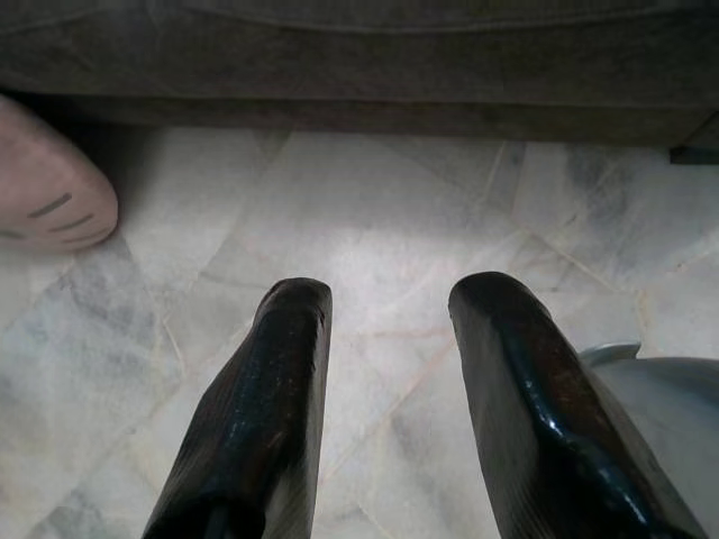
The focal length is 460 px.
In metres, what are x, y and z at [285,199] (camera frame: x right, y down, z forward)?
(-0.121, -0.107, 0.718)

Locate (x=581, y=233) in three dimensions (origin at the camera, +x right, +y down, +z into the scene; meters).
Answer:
(0.291, -0.046, 0.605)

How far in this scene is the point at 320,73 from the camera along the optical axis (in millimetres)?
404

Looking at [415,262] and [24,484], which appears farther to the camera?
[24,484]

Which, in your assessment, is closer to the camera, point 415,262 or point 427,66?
point 427,66

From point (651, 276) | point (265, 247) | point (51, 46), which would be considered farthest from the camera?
point (265, 247)

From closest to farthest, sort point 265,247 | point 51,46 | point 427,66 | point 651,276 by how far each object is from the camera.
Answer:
point 427,66
point 51,46
point 651,276
point 265,247

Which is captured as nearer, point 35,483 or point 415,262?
point 415,262

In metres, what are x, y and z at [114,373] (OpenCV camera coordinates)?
(-0.408, 0.174, 0.743)

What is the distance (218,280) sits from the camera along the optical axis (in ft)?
2.356

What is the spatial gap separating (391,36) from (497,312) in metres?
0.322

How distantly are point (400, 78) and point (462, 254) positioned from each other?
304 mm

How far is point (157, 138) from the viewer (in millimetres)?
814

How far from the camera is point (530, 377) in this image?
2.46 inches

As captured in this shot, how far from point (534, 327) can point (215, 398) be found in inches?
1.89

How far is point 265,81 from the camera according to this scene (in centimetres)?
43.4

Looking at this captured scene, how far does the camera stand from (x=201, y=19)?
0.368 meters

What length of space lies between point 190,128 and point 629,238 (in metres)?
0.718

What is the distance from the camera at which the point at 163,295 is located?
2.423ft

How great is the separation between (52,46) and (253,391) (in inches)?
21.18

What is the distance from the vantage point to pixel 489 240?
630mm

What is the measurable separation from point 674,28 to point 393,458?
0.546 m

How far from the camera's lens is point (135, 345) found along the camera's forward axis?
73.7 cm
